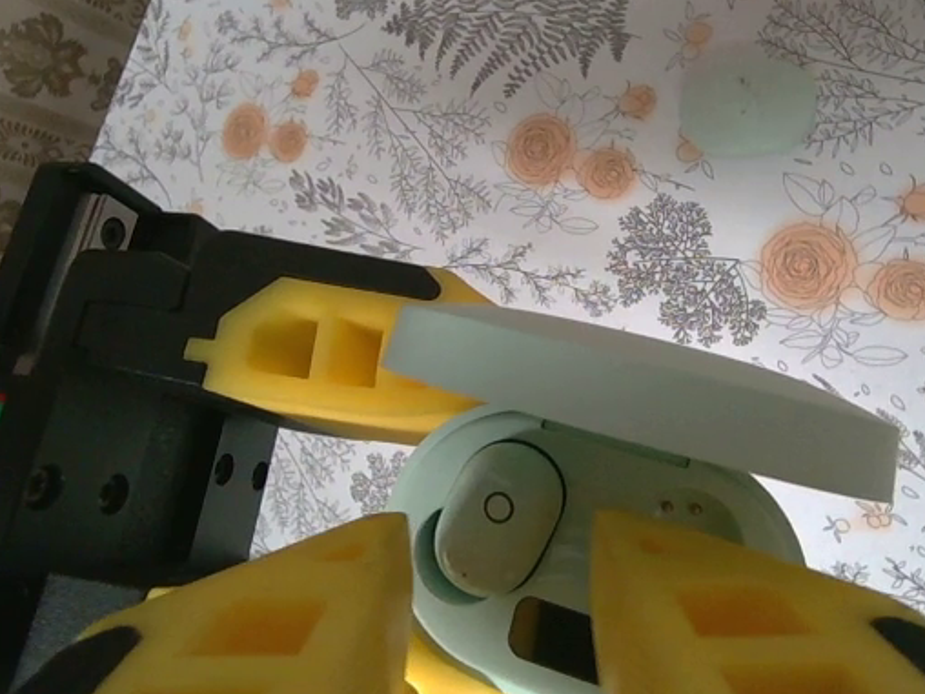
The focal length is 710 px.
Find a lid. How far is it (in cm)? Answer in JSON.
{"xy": [723, 410], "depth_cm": 6.5}
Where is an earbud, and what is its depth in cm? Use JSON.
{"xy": [505, 505], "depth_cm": 9.8}
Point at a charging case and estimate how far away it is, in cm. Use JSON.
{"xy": [658, 428], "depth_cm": 6.5}
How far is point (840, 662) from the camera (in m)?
0.058
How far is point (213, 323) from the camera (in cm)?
11.0
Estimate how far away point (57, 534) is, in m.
0.108
